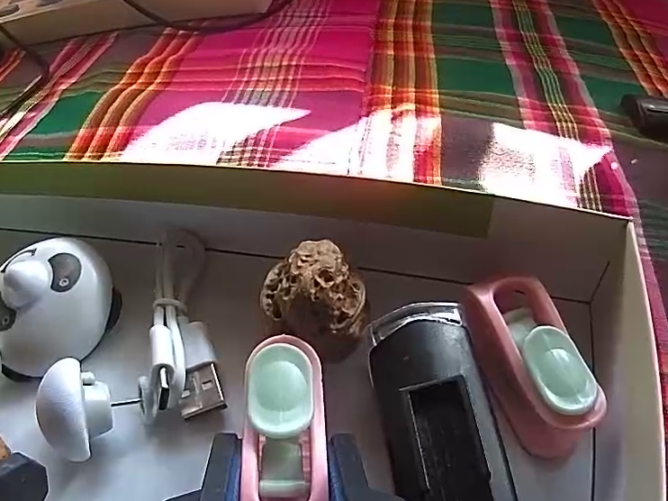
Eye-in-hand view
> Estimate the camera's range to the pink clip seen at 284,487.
10.7 cm.
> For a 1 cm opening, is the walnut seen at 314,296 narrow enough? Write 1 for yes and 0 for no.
0
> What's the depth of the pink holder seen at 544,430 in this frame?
11.2 cm.
